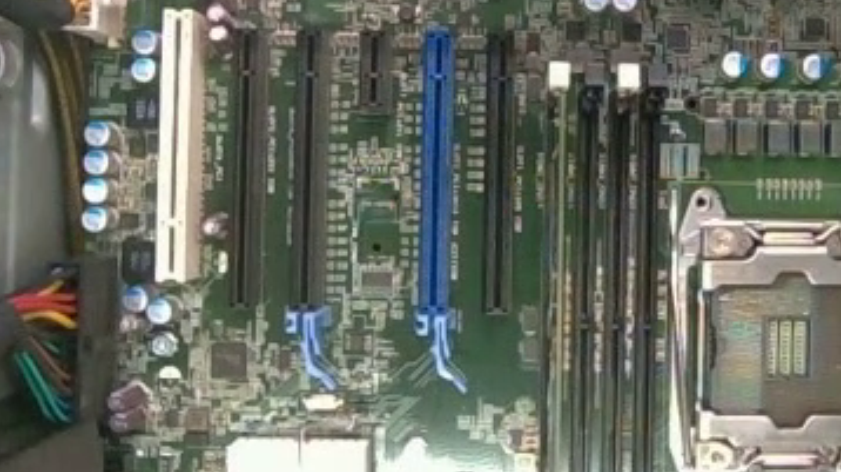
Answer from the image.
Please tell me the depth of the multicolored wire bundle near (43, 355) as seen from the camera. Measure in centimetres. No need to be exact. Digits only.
26
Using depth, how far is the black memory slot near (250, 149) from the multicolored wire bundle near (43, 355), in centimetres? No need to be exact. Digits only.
8
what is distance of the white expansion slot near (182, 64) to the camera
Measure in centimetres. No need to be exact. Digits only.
29
